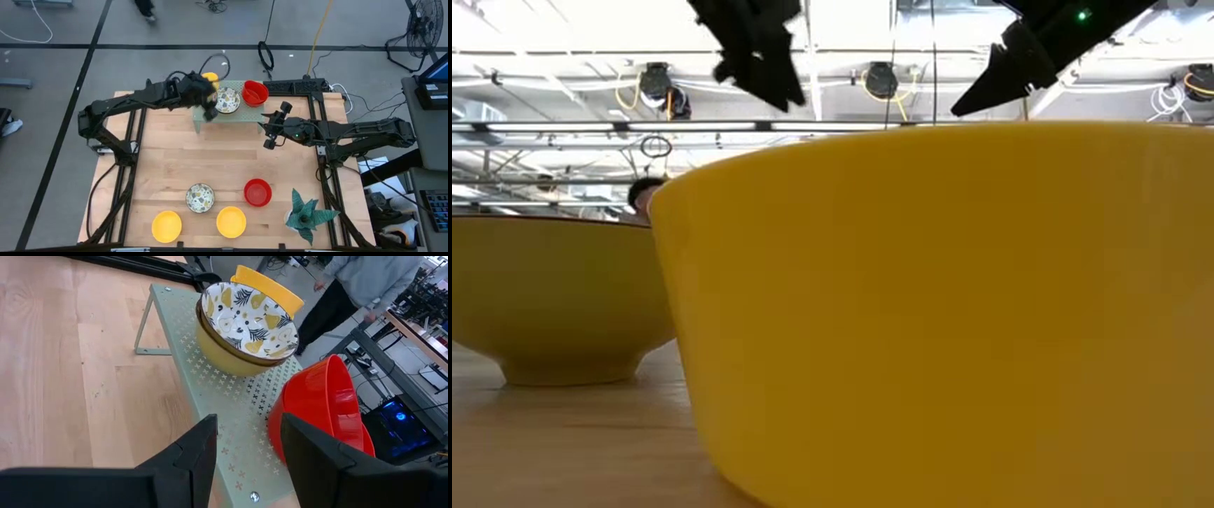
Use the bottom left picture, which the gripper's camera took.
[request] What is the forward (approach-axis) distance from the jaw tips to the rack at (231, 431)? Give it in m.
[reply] For the fingertips to be even with the rack at (231, 431), the arm must advance 0.104 metres.
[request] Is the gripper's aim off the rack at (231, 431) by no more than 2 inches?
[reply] no
